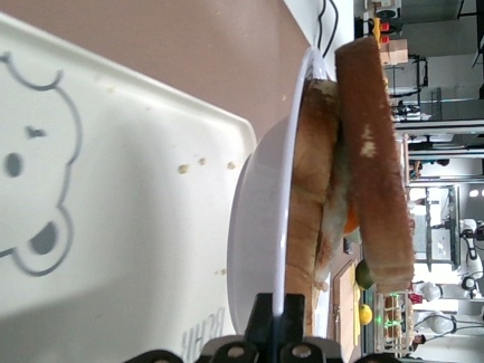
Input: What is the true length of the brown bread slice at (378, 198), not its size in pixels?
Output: I'd put the brown bread slice at (378, 198) at 102mm.
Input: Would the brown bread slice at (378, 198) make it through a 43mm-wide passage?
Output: Yes.
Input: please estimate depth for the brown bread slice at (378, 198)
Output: 157mm, roughly.
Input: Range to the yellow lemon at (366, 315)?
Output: Its depth is about 1325mm.
